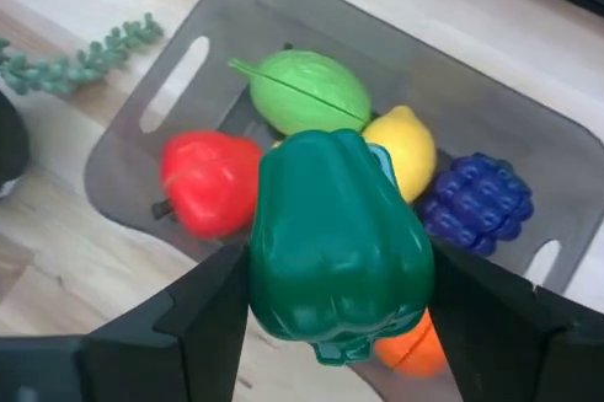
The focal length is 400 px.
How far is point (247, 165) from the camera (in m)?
0.210
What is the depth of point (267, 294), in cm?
8.6
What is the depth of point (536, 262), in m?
0.180
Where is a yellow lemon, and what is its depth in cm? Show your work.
Location: (399, 132)
Endpoints: (384, 115), (428, 182)
Apparent size = sqrt((428 - 384)^2 + (182 - 115)^2) = 80 px
True size ≈ 4.2 cm
Depth = focal length * true size / apparent size = 400 * 4.2 / 80 = 21.0 cm
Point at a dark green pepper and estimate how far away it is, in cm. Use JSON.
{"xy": [341, 253], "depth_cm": 8.2}
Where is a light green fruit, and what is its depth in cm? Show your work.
Location: (309, 94)
Endpoints: (252, 94), (365, 88)
Apparent size = sqrt((365 - 252)^2 + (94 - 88)^2) = 113 px
True size ≈ 6.2 cm
Depth = focal length * true size / apparent size = 400 * 6.2 / 113 = 21.9 cm
